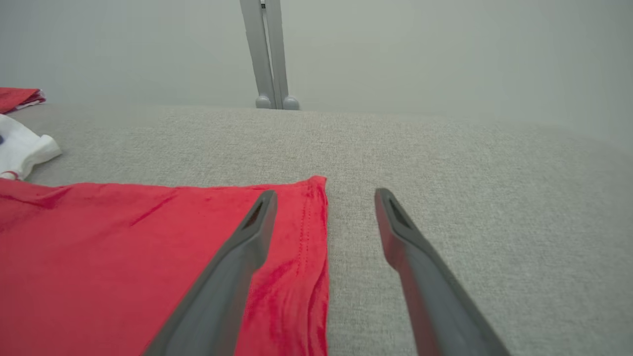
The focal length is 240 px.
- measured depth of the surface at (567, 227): 18.2 cm
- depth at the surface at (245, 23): 49.6 cm
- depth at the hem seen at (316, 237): 16.2 cm
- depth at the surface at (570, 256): 16.4 cm
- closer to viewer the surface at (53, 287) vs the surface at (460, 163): the surface at (53, 287)
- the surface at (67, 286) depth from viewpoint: 14.3 cm
